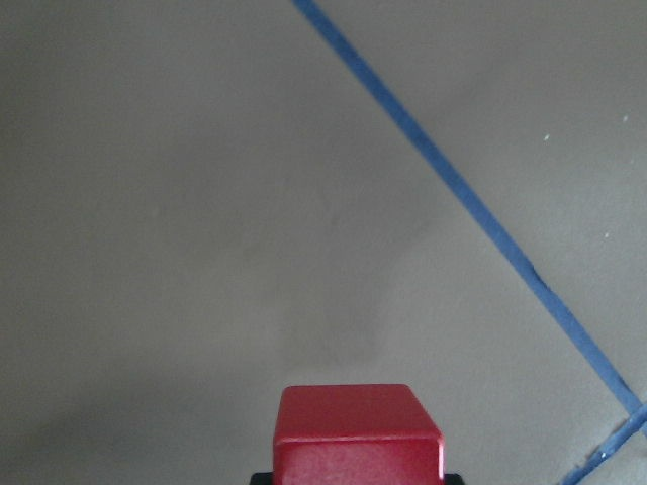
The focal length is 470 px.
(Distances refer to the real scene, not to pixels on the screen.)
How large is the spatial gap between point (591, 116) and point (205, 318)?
0.247 m

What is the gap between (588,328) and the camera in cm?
26.8

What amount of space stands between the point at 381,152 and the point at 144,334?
0.158 meters

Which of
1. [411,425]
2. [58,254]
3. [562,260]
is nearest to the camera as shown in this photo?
[411,425]

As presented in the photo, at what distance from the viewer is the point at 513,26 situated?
270 millimetres

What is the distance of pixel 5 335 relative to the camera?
9.19 inches

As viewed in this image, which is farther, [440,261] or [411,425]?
[440,261]

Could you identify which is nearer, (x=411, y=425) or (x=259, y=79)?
(x=411, y=425)

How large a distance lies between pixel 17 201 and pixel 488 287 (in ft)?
0.826

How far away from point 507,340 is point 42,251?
251mm

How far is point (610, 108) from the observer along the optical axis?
0.275 meters

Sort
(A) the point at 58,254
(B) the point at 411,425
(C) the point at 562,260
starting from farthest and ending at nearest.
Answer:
(C) the point at 562,260, (A) the point at 58,254, (B) the point at 411,425

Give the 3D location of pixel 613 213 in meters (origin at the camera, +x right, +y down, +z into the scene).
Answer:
(0.168, -0.018, 0.273)

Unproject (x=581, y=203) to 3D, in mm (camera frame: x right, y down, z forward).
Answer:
(148, -24, 271)

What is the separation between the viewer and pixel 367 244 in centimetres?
25.6

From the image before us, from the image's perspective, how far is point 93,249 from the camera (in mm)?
240

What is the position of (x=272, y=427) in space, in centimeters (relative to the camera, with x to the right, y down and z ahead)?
(-2.7, 9.6, 24.6)

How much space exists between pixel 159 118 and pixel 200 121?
21 millimetres

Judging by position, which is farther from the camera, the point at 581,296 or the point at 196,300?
the point at 581,296

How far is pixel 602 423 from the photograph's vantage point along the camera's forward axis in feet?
0.877

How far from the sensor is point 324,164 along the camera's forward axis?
255 millimetres

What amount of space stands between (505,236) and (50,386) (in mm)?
253

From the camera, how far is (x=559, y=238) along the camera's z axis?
0.268 metres
